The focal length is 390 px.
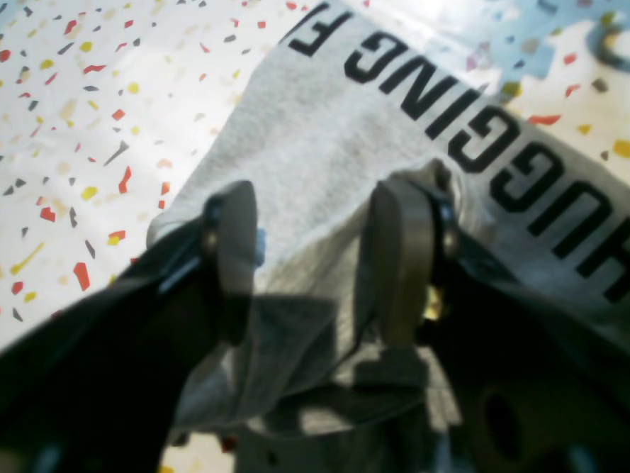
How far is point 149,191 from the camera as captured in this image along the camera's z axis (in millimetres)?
262

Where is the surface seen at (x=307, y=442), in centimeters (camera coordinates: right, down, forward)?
(-0.3, 10.5, 19.6)

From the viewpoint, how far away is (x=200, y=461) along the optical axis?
0.684 ft

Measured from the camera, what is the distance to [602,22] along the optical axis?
22.4cm

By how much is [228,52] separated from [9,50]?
0.203 metres

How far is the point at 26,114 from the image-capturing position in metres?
0.305

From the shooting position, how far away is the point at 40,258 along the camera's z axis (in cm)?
26.5

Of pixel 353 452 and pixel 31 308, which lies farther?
pixel 31 308

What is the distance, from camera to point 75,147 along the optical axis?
0.286m

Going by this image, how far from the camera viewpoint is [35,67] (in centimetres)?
31.7

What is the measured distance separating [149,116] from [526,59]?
0.833 feet

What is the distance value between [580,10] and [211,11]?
0.832ft

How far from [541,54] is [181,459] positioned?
31.2 centimetres

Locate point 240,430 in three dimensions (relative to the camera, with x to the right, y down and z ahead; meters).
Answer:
(-0.039, 0.103, 0.206)

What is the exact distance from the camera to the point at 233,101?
0.884ft

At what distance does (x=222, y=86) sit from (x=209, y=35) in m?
0.049

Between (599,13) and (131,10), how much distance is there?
336 millimetres

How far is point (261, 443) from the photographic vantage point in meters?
0.202

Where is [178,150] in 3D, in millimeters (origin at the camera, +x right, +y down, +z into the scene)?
(-93, -59, 268)

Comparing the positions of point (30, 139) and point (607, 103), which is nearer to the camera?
point (607, 103)

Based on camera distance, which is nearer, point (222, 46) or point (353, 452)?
point (353, 452)
